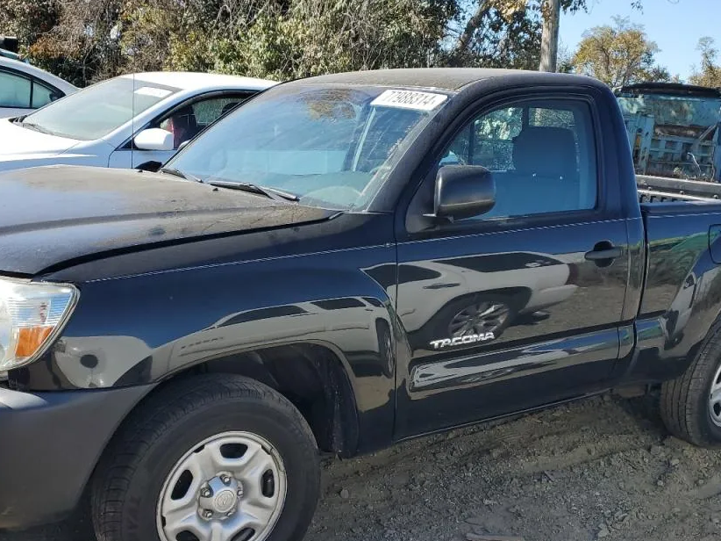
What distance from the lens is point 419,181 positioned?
329 centimetres

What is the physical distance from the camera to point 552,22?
13288 millimetres

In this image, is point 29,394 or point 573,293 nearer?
point 29,394

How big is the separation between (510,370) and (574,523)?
0.82 metres

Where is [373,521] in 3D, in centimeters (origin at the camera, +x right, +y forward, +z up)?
(5, 364, -105)

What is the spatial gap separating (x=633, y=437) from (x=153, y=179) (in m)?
2.90

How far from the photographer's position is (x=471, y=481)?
4.07 m

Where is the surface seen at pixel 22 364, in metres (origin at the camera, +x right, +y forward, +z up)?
(-0.98, 2.51, -0.27)

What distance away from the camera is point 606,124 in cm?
400

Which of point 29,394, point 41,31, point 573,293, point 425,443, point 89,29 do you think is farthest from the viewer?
point 41,31

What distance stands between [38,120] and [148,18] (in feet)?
36.9

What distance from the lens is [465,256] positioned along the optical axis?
10.9 feet

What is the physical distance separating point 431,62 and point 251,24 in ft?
11.5

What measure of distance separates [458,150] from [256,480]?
157cm

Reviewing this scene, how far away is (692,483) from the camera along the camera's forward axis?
14.1 ft

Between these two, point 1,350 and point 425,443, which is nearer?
point 1,350

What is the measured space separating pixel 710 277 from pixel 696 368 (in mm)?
485

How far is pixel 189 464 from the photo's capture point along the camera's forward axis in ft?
9.11

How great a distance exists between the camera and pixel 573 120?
156 inches

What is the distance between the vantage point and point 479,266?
336 centimetres

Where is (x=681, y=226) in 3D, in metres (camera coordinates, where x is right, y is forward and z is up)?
(1.48, 4.09, 0.20)

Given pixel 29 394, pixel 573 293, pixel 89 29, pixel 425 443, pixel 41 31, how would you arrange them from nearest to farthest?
pixel 29 394 < pixel 573 293 < pixel 425 443 < pixel 89 29 < pixel 41 31

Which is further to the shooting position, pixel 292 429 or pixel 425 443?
pixel 425 443
